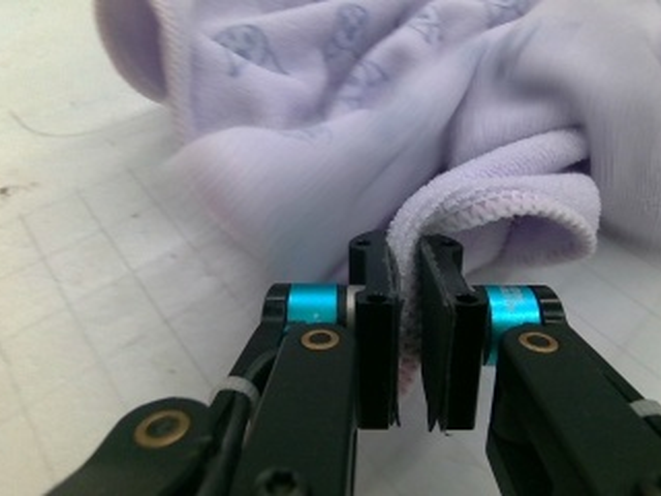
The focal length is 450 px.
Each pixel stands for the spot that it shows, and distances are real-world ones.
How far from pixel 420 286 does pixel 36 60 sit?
9.52 inches

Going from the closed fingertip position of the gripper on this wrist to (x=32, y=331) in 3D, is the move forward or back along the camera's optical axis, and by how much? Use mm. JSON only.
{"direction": "forward", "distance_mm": 22}

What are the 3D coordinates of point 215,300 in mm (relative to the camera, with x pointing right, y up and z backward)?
(-35, -16, -142)

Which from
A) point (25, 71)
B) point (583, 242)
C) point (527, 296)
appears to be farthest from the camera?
point (25, 71)

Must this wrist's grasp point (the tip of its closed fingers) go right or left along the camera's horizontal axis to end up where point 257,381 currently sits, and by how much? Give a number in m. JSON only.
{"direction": "left", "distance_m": 0.028}

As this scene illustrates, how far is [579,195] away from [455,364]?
5.7 cm

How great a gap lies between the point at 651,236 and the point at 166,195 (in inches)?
6.95

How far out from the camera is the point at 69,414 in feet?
0.39

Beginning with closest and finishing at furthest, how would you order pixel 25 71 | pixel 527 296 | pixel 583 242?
1. pixel 527 296
2. pixel 583 242
3. pixel 25 71

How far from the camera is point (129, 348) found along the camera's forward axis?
0.13 meters

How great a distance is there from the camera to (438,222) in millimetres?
100

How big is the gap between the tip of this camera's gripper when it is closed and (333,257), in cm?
1.8

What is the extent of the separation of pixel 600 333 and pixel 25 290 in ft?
0.58

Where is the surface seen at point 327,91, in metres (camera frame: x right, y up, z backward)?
(-0.001, 0.055, -0.159)

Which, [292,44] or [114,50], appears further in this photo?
[292,44]

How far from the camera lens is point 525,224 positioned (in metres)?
0.11

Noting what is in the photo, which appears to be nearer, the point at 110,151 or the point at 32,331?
the point at 32,331

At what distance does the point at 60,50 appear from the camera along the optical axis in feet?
0.79

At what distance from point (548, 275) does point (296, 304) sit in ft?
0.32

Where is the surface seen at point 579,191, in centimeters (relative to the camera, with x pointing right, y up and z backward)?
(6.0, 1.4, -10.5)

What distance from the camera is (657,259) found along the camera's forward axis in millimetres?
152

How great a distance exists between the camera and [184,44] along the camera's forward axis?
0.402 ft

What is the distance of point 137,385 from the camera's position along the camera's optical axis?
0.12 metres

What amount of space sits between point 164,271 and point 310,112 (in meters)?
0.07

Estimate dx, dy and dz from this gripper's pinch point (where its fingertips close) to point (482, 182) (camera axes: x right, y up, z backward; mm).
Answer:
(17, 22, 14)

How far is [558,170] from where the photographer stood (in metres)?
0.12

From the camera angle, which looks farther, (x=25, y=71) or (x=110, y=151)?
(x=25, y=71)
